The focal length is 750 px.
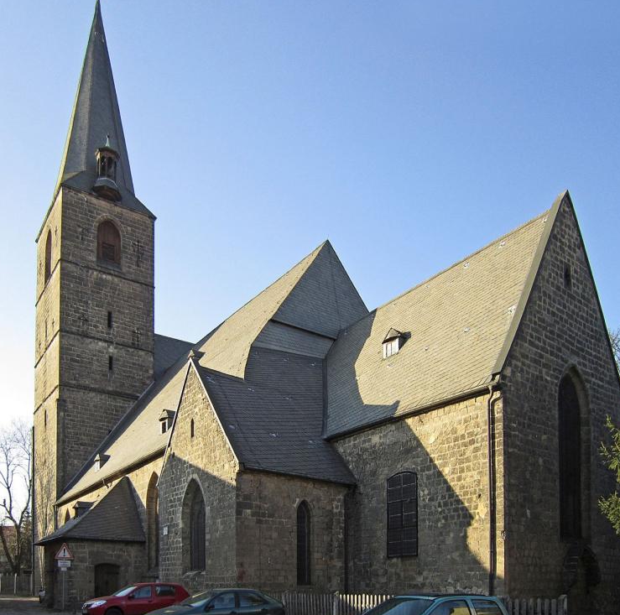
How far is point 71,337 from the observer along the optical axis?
3429 centimetres

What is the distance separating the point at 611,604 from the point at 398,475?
18.4 ft

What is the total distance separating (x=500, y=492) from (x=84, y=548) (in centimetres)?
1503

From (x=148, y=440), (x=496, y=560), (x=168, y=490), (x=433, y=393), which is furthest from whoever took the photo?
(x=148, y=440)

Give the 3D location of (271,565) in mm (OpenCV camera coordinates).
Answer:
(-946, 6331, 18404)

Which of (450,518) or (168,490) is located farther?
(168,490)

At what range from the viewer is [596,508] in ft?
58.5

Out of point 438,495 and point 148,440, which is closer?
point 438,495

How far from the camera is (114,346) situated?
116 ft

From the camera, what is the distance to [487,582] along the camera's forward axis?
1542cm

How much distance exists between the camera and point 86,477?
1241 inches

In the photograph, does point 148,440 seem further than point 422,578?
Yes

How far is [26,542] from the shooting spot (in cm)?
5139

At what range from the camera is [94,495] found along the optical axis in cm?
2998

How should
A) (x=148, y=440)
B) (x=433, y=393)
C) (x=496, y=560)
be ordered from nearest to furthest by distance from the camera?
(x=496, y=560) < (x=433, y=393) < (x=148, y=440)

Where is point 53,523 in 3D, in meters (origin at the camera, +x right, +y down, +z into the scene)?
(-11.30, 9.53, 33.06)

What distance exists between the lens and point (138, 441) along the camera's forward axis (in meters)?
28.6

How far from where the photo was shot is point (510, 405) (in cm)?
1631

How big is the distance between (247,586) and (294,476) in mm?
2937

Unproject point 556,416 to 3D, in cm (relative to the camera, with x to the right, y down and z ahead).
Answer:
(578, 256, 1764)

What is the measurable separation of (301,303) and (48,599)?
44.6ft

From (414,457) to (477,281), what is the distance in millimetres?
5554

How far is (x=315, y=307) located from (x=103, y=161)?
51.8ft
